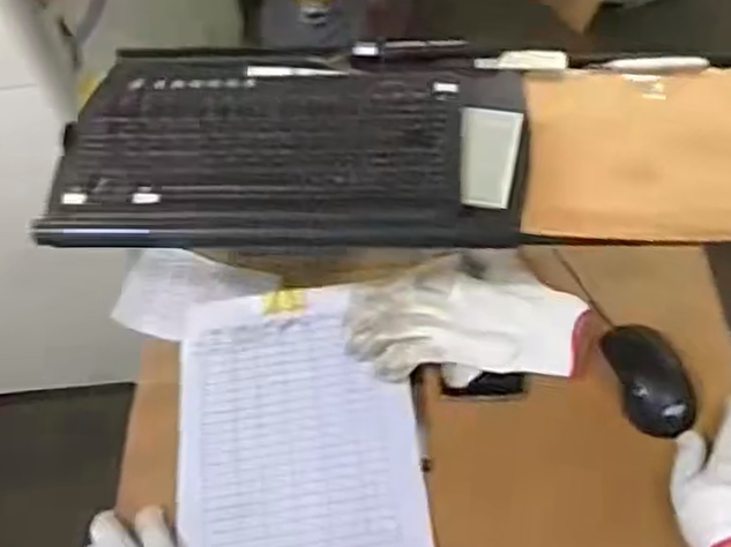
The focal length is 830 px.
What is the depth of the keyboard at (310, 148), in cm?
69.6
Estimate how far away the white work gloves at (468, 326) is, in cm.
79.3
